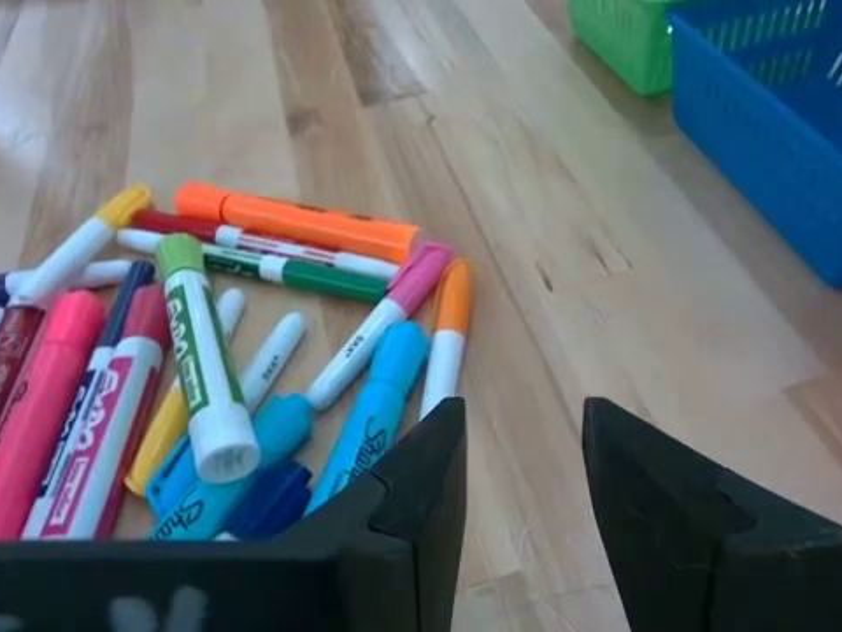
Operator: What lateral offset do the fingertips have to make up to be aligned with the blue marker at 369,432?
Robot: 0.044 m to the left.
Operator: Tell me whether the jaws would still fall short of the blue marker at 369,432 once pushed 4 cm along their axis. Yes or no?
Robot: Yes.
